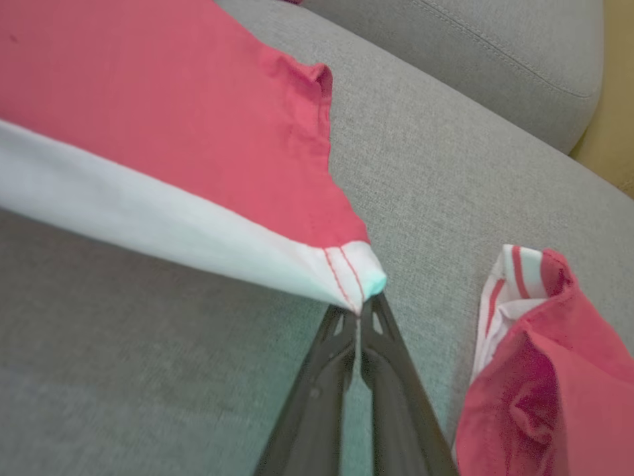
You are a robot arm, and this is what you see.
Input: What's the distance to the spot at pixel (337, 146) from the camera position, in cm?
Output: That's 19.2cm.
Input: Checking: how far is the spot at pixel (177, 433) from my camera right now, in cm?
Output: 11.5cm from the camera.
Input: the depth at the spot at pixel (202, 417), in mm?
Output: About 119mm.
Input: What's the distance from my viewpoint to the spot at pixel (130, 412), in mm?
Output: The depth is 115mm.
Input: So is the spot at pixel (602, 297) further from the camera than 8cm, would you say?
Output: yep
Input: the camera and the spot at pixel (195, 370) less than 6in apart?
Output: yep
